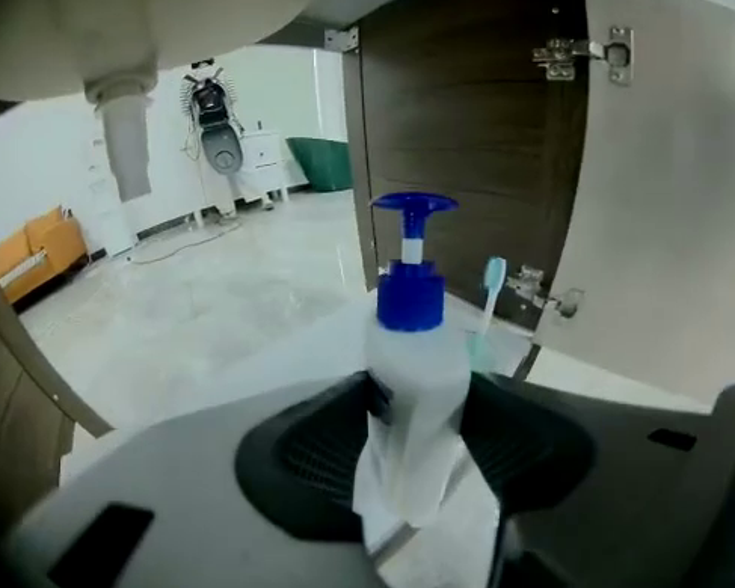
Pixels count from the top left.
(1) What's the camera depth reading for the teal toothbrush at <491, 294> in inches?
Solution: around 8 in
(2) the depth at the spot at pixel <246, 76> in inches?
Solution: around 74 in
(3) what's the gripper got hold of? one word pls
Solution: Bottle
(4) What is the depth value of the spot at pixel <435, 178> in inches?
Solution: around 13 in
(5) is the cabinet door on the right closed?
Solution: No, it's open.
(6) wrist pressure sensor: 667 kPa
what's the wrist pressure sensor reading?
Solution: The wrist pressure sensor reads 667 kPa.
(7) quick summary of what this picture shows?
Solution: A gripper holds a white bottle with a blue pump top by an open cabinet, with a toothbrush behind it and a bright room with an orange seat in the background.
